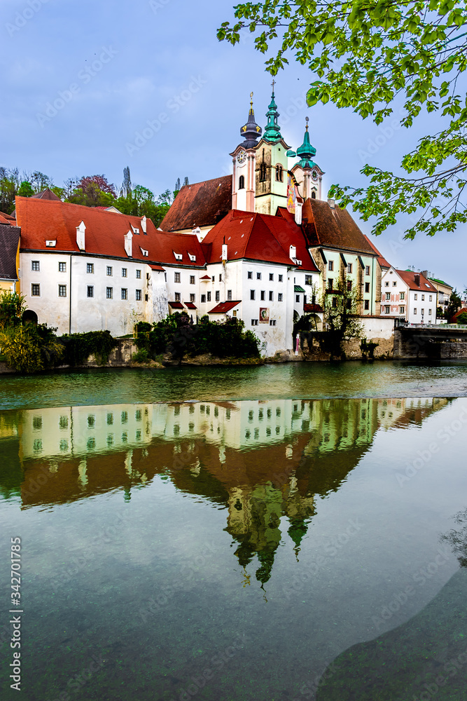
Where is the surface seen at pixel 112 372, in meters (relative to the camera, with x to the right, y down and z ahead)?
(-8.88, 1.62, 37.38)

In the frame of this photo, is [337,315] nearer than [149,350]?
No

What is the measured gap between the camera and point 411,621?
18.1 feet

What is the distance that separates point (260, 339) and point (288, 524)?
41503mm

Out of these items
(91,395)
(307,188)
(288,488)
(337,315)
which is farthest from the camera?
(307,188)

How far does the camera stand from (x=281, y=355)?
51.0 metres

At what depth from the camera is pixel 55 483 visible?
33.0 ft

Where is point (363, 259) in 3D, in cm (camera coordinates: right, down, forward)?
(1776, -1246, 6950)

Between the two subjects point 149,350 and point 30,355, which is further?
point 149,350

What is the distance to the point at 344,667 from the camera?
15.8ft

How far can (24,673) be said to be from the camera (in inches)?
187

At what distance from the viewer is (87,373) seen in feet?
118

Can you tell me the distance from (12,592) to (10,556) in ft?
3.46

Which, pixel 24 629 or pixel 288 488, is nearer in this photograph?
pixel 24 629

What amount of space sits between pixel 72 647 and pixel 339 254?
63611 millimetres

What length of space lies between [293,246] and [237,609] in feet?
172

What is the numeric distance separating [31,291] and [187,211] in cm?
3004

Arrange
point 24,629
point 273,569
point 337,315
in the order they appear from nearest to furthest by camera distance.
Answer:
point 24,629
point 273,569
point 337,315

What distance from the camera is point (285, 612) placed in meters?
5.66

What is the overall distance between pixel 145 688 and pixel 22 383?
90.2 ft

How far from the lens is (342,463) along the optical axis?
1155cm

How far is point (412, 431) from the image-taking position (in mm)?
15375

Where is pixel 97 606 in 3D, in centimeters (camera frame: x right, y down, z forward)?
(-154, 290, 579)
